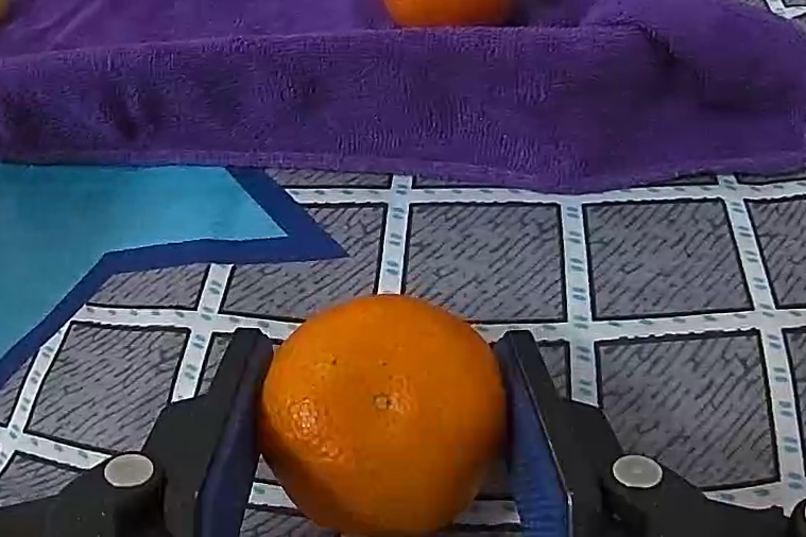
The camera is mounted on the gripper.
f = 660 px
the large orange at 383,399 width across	4 centimeters
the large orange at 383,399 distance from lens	9 centimeters
